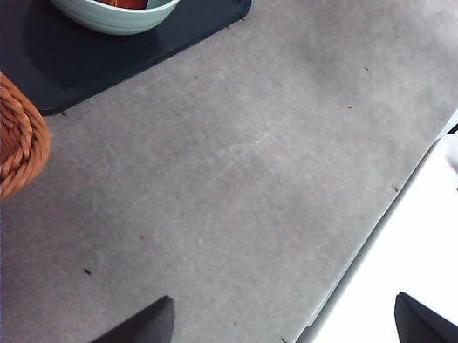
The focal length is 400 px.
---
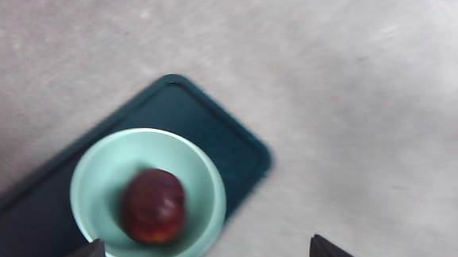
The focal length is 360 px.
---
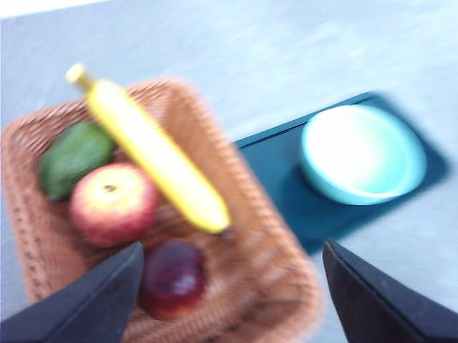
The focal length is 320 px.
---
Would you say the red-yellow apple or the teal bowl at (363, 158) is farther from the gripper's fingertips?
teal bowl
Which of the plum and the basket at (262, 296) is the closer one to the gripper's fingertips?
plum
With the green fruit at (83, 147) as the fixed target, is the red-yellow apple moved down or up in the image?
up
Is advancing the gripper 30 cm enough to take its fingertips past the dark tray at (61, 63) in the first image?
Yep.
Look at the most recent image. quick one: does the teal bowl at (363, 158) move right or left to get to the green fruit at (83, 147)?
left
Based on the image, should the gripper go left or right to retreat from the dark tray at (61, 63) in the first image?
right
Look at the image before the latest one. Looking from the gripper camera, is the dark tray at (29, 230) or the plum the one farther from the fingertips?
dark tray
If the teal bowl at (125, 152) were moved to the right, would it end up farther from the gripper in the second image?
Nope.
